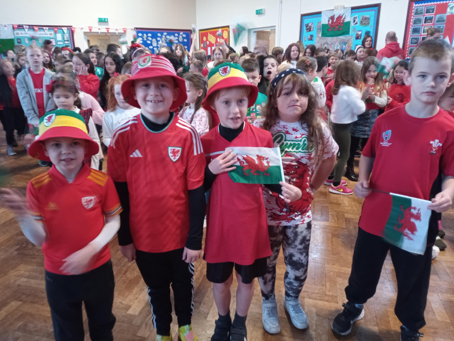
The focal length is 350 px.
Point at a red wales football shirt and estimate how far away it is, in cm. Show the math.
Pixel: (235, 205)
Edge pixels: (236, 262), (244, 122)
Size in pixels = √((244 − 236)² + (262 − 122)²) = 140 px
Physical size ≈ 58.0 cm
Depth = focal length × physical size ÷ size in pixels = 350 × 58.0 ÷ 140 = 145.0 cm
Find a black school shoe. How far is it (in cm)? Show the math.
Pixel: (347, 318)
Edge pixels: (334, 332), (362, 306)
Size in pixels = √((362 − 334)² + (332 − 306)²) = 38 px
Physical size ≈ 18.9 cm
Depth = focal length × physical size ÷ size in pixels = 350 × 18.9 ÷ 38 = 174.1 cm
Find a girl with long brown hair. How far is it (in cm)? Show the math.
Pixel: (299, 172)
Edge pixels: (277, 332), (299, 70)
Size in pixels = √((299 − 277)² + (332 − 70)²) = 263 px
Physical size ≈ 121.2 cm
Depth = focal length × physical size ÷ size in pixels = 350 × 121.2 ÷ 263 = 161.3 cm
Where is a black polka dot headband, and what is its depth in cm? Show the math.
Pixel: (285, 74)
Edge pixels: (271, 82), (302, 70)
Size in pixels = √((302 − 271)² + (82 − 70)²) = 33 px
Physical size ≈ 14.8 cm
Depth = focal length × physical size ÷ size in pixels = 350 × 14.8 ÷ 33 = 157.0 cm
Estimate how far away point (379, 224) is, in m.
1.56
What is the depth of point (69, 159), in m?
1.30
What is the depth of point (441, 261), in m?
2.37
